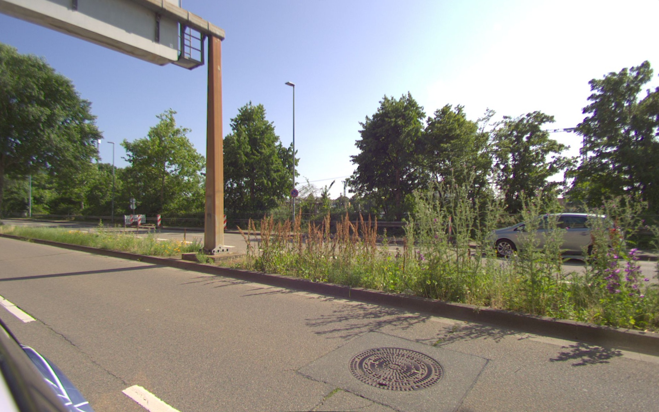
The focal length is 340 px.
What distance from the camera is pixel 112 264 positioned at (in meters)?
9.11

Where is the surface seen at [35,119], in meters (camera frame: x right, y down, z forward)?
(-20.67, -5.92, 24.50)

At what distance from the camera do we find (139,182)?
44218 millimetres

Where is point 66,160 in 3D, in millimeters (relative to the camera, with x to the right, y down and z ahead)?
(-20501, -3427, 27205)

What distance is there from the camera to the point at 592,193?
17118mm

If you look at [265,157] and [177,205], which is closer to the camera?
[265,157]

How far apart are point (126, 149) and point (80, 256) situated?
31872mm

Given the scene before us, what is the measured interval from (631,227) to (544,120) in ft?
52.6

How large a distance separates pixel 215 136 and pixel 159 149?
32197 mm

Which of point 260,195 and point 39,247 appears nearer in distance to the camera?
point 39,247

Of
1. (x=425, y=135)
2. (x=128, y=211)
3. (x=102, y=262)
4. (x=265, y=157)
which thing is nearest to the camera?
(x=102, y=262)

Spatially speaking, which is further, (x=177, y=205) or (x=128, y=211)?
(x=128, y=211)

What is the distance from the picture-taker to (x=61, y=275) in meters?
7.72

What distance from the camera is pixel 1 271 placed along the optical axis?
8424 mm

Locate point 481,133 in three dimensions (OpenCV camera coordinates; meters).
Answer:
(10.12, -4.50, 22.05)

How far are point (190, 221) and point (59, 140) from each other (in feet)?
39.4

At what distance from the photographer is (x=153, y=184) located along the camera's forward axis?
44893 millimetres

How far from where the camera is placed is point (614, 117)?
15.2 m

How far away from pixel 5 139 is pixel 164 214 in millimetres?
14657

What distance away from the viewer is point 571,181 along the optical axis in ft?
60.8

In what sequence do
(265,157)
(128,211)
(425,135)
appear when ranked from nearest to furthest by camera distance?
(425,135)
(265,157)
(128,211)

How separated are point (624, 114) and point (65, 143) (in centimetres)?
3503

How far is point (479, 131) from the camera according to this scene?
62.2 ft
